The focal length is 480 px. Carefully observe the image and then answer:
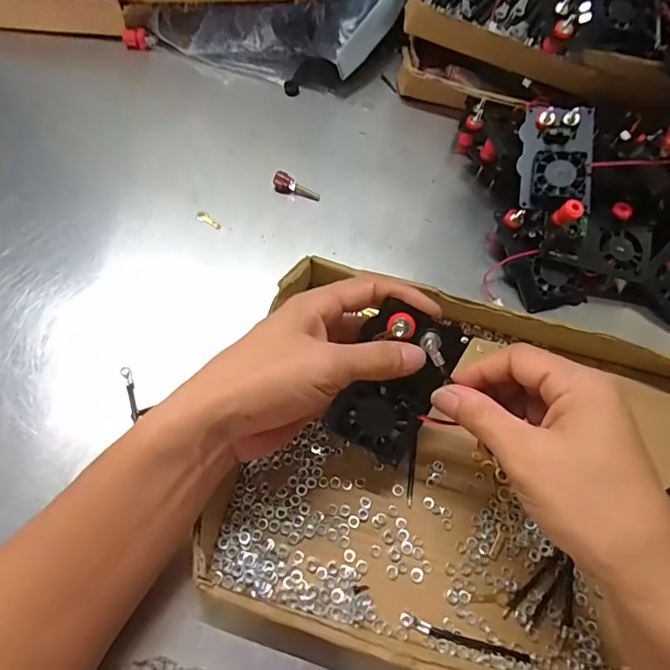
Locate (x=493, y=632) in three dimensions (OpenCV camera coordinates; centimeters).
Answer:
(9.0, 17.0, 27.2)

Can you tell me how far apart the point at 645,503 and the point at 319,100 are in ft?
1.514

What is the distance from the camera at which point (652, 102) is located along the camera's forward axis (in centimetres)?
42.1

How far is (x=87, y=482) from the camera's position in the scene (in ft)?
0.728

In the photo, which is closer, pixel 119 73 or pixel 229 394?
pixel 229 394

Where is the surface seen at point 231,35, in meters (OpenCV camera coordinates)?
(-0.106, -0.306, 0.487)

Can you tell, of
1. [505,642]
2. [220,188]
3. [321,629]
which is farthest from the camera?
[220,188]

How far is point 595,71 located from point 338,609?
497 mm

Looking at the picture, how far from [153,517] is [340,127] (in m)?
0.400

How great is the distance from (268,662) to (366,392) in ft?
0.520

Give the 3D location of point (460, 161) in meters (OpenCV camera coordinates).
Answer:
(0.125, -0.173, 0.473)

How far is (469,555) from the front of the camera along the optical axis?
0.958 ft

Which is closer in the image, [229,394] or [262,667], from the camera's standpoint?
[229,394]

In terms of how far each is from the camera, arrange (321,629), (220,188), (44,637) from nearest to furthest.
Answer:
(44,637) → (321,629) → (220,188)

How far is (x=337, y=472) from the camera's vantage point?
310 mm

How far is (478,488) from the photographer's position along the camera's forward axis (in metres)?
0.311

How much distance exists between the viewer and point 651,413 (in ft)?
1.150

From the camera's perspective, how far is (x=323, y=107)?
495 millimetres

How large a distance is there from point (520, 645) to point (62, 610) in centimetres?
23.9

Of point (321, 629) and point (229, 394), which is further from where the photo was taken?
point (321, 629)

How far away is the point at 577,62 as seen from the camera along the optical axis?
44.7 cm

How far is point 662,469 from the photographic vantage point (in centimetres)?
32.9

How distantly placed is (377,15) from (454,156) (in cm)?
15.9
